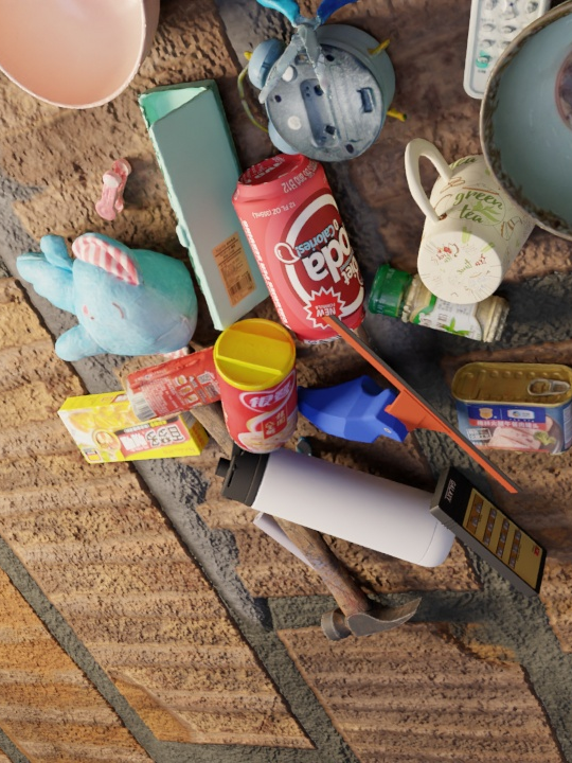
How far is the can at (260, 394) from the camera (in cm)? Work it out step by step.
Edges: (254, 318), (258, 454)
Physical size across the view ≈ 11.7 cm
Apparent size = sqrt((258 - 254)^2 + (454 - 318)^2) = 136 px
Focal length ≈ 970 px
Depth = focal length * physical size / apparent size = 970 * 11.7 / 136 = 83.4 cm
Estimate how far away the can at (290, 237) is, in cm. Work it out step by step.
Edges: (266, 158), (333, 338)
Physical size across the view ≈ 15.4 cm
Apparent size = sqrt((333 - 266)^2 + (338 - 158)^2) = 192 px
Depth = focal length * physical size / apparent size = 970 * 15.4 / 192 = 77.8 cm
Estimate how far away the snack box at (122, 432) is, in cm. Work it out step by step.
Edges: (68, 431), (197, 421)
Physical size across the view ≈ 13.6 cm
Apparent size = sqrt((197 - 68)^2 + (431 - 421)^2) = 129 px
Depth = focal length * physical size / apparent size = 970 * 13.6 / 129 = 102.3 cm
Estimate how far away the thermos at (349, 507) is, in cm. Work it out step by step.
Edges: (221, 462), (454, 541)
Physical size across the view ≈ 23.3 cm
Apparent size = sqrt((454 - 221)^2 + (541 - 462)^2) = 246 px
Depth = focal length * physical size / apparent size = 970 * 23.3 / 246 = 91.9 cm
